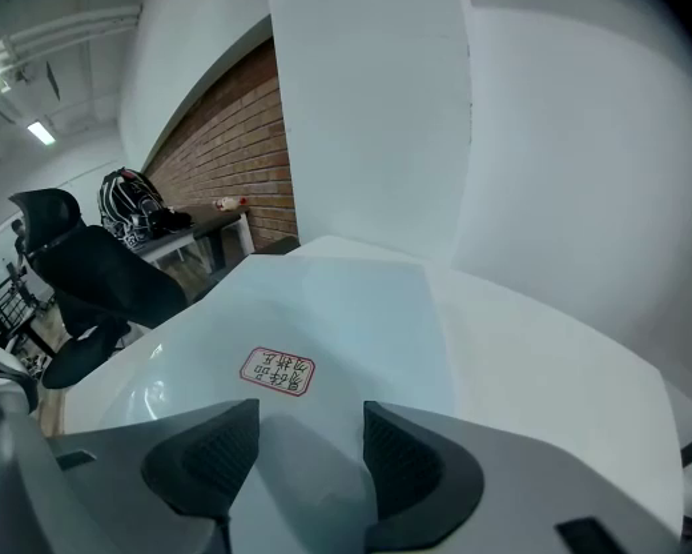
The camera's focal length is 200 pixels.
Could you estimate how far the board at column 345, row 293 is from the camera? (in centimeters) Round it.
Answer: About 16 cm.
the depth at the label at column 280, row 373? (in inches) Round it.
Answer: About 4 in.
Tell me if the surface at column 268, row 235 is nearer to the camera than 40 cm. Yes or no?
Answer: No.
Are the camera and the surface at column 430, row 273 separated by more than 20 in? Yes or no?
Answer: No.
